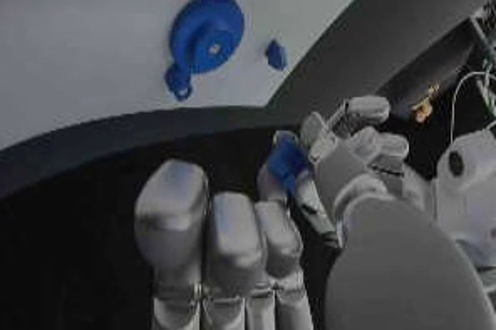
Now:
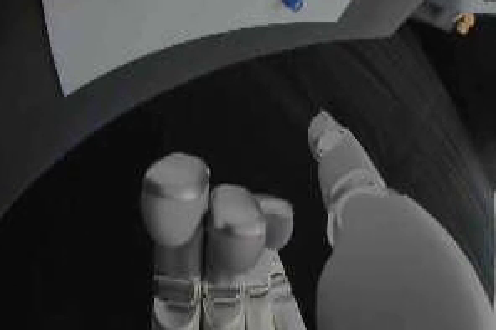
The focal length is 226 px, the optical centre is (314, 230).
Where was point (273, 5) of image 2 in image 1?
[155, 89]
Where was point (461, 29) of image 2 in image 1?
[419, 118]
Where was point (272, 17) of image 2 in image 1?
[159, 102]
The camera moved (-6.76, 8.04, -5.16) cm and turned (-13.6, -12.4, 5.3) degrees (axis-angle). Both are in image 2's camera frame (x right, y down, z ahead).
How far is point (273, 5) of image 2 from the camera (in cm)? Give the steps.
In image 1: (155, 89)
Lens distortion: too large to triangulate
Depth by eye: about 20.6 cm
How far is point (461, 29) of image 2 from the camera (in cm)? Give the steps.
In image 1: (419, 118)
Lens distortion: too large to triangulate
Depth by eye: about 146.3 cm
